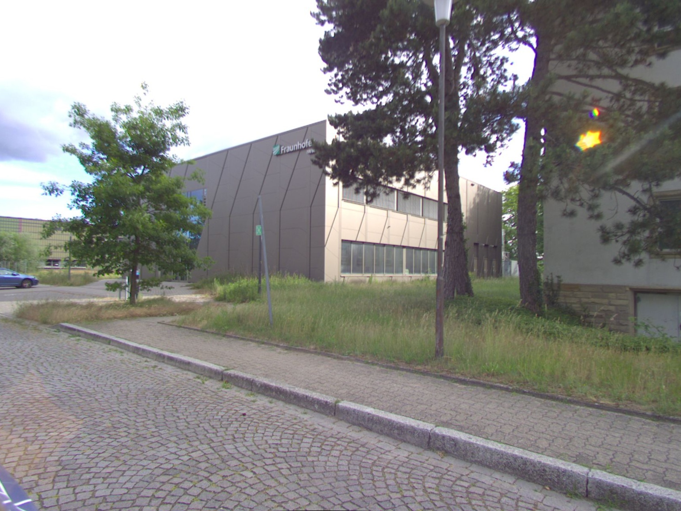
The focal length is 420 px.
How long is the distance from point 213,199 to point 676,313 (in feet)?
92.4

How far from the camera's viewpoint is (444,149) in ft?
20.5

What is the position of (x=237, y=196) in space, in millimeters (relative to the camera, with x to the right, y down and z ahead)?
(-7441, -4177, 30357)

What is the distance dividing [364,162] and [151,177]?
8.24m

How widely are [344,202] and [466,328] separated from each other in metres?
18.2

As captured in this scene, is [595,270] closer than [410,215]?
Yes

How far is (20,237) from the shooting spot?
226 feet

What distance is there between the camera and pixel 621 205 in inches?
618

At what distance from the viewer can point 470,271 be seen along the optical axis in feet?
54.5

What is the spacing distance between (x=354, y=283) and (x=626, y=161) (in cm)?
1652

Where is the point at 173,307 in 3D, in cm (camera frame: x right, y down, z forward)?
(-570, 172, 1429)

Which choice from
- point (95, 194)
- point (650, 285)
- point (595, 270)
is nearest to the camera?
point (95, 194)

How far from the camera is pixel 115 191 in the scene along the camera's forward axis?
12138mm

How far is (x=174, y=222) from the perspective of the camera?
43.0 feet

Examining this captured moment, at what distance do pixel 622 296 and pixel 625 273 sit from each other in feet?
2.65

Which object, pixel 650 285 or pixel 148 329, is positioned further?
pixel 650 285

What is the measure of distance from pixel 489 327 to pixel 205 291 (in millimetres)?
18879

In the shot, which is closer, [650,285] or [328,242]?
[650,285]

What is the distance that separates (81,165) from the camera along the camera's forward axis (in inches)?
556

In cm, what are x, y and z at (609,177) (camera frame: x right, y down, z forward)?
(484, -136, 782)

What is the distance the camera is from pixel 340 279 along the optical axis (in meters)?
23.3

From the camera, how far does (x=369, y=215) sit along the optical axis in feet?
93.1

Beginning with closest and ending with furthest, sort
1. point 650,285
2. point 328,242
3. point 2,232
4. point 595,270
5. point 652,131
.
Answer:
point 652,131
point 650,285
point 595,270
point 328,242
point 2,232
